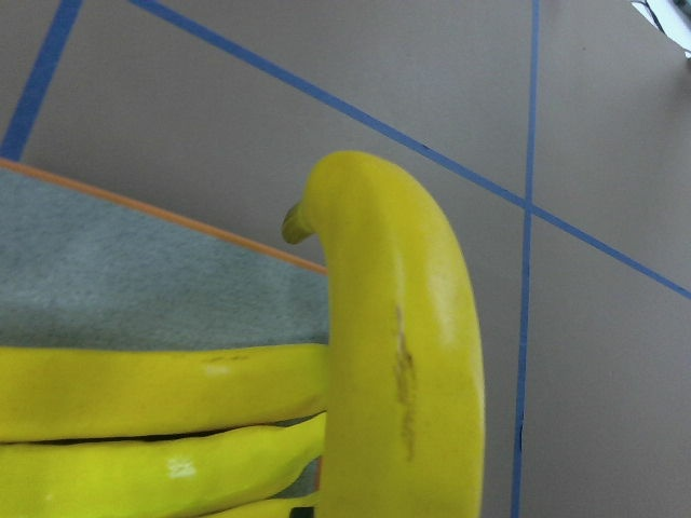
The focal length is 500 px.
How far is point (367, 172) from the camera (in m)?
0.14
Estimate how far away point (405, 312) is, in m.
0.12
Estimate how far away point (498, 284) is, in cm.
45.8
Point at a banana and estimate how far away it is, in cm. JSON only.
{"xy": [404, 448], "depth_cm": 10.4}
